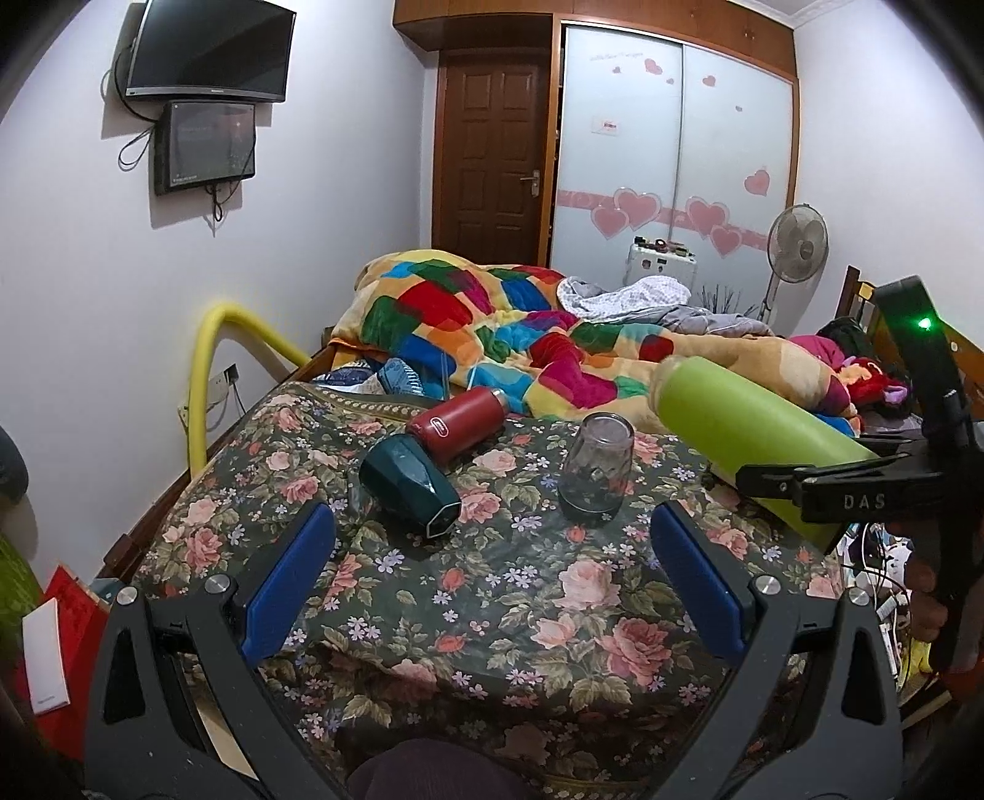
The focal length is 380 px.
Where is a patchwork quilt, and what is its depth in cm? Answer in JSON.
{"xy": [492, 320], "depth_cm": 97.7}
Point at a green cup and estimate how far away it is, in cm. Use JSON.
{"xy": [750, 431], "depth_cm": 19.6}
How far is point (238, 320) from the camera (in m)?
1.14
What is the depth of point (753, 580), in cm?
6.5
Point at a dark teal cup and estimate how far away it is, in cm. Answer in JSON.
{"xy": [409, 487], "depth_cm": 32.4}
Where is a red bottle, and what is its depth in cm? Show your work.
Position in the image: (458, 422)
Edges: (448, 400), (475, 444)
Apparent size = sqrt((475 - 448)**2 + (444 - 400)**2) = 52 px
Actual size ~ 5.9 cm
Depth = focal length * actual size / apparent size = 380 * 5.9 / 52 = 43.1 cm
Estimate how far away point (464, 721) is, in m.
0.28
